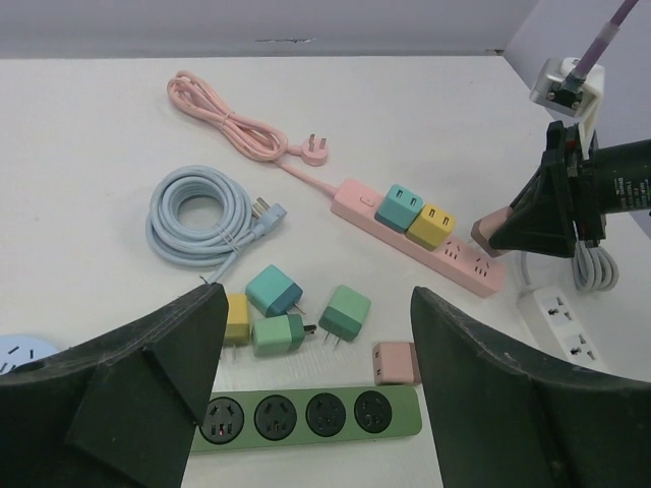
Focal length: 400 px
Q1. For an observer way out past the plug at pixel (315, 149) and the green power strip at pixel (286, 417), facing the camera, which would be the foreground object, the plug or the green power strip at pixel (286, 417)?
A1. the plug

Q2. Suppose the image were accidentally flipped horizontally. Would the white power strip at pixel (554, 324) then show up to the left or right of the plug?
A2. left

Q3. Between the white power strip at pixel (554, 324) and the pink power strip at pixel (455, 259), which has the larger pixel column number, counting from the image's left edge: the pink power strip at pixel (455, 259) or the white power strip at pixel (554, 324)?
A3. the white power strip

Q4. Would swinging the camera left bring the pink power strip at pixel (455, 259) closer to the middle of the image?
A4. no

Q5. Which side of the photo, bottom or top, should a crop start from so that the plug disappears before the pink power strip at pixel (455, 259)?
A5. top

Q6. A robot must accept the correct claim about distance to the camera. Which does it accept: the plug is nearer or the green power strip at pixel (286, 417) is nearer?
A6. the green power strip is nearer

